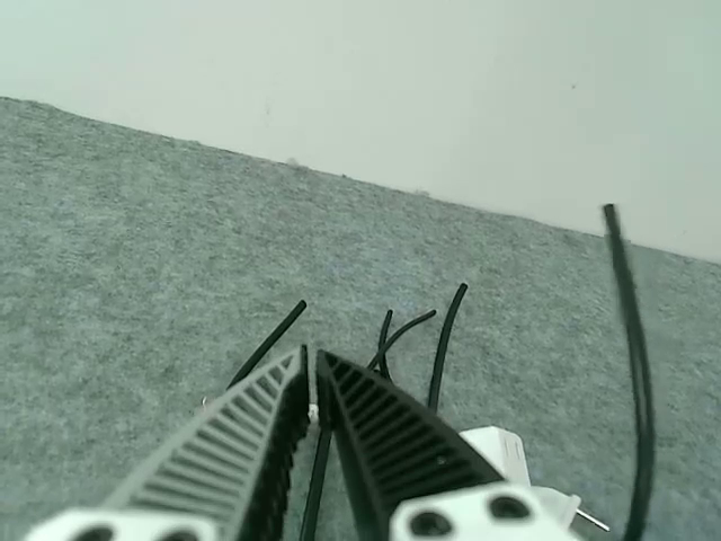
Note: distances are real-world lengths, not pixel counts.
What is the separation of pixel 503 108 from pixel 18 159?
36.9cm

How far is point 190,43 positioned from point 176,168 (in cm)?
9.1

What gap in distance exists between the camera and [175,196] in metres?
0.350

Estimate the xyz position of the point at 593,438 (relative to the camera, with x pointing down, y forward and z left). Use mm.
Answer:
(101, 307, -141)

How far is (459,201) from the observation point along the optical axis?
49.7 cm

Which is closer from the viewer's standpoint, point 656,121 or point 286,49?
point 286,49

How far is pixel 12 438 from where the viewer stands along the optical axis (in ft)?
0.647

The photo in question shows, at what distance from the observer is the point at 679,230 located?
571 mm

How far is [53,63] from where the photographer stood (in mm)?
365

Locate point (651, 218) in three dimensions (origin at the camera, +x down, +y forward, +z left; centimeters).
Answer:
(-5.7, 55.1, -31.6)

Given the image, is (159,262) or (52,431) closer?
(52,431)

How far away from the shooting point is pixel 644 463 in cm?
30.5

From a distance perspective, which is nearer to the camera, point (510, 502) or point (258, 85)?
point (510, 502)

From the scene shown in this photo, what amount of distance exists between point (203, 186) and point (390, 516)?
1.093 ft

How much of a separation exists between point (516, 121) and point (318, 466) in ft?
1.156

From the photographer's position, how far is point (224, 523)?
0.075 metres

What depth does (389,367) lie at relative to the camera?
0.295 meters

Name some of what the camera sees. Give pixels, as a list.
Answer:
- cable (318, 475)
